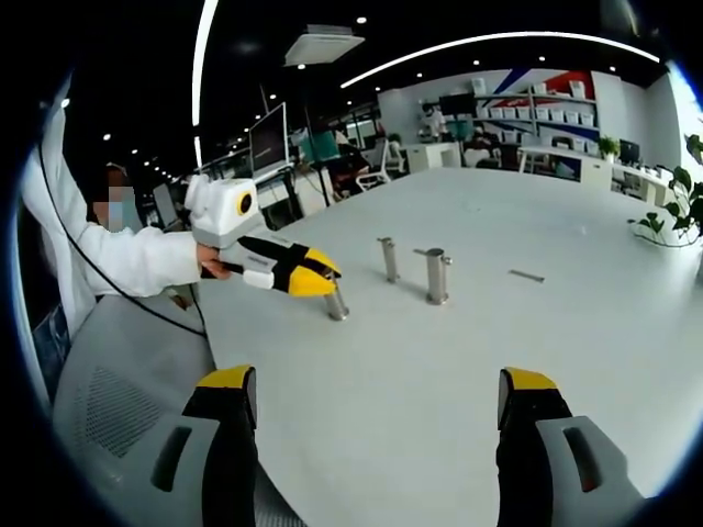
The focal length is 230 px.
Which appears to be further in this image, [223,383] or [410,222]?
[410,222]

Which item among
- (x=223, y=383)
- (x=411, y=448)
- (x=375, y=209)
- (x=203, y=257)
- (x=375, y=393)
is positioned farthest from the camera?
(x=375, y=209)

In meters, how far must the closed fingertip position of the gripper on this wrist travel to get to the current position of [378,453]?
0.077

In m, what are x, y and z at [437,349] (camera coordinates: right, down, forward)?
(0.069, 0.079, 0.208)

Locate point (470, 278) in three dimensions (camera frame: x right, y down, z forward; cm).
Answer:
(14.0, 1.4, 29.0)

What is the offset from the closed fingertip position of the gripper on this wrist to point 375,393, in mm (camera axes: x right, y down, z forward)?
(4, 48, 56)

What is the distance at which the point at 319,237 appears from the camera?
536 millimetres

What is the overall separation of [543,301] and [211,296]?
55.7 cm

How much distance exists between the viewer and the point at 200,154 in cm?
347.0

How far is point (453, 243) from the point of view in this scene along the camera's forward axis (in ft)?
1.254

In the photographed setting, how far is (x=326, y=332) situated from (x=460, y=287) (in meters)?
0.176

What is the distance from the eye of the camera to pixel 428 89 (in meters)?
4.267

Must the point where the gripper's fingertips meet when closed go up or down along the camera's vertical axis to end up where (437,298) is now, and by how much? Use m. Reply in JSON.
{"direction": "up", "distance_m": 0.027}

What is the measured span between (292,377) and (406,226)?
37.4 cm

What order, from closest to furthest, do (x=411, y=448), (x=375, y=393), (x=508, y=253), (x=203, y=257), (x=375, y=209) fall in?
(x=411, y=448) < (x=375, y=393) < (x=203, y=257) < (x=508, y=253) < (x=375, y=209)

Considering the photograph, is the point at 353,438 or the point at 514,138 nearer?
the point at 353,438

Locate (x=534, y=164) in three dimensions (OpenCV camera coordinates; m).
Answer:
(3.294, -2.035, 3.320)

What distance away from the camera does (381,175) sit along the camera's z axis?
2225mm

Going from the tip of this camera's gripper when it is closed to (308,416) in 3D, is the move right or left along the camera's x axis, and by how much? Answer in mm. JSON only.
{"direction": "left", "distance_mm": 55}

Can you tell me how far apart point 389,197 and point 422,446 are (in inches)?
27.64

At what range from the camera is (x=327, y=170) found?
2.224 m

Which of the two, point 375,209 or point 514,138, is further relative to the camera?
point 514,138

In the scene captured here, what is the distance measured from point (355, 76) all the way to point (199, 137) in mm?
3522

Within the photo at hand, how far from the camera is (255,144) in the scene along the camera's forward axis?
33.35 inches

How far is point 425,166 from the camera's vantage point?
10.596 feet

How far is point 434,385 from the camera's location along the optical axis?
175mm

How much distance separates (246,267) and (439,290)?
0.210 metres
